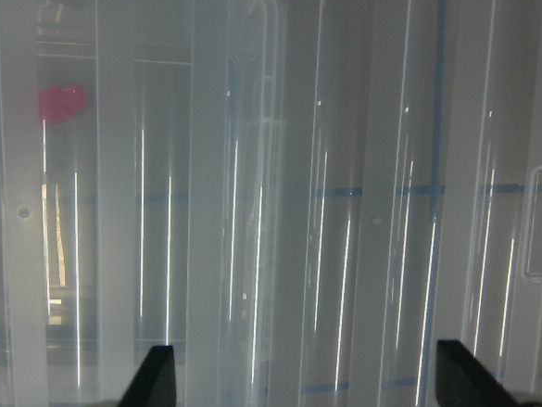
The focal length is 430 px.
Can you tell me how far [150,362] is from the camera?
0.132 m

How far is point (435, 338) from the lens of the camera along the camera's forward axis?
34.9cm

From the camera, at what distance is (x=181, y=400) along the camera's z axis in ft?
1.077

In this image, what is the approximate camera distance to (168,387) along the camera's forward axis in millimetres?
139

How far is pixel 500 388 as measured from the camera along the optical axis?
0.374 feet

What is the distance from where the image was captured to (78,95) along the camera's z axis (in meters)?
0.329
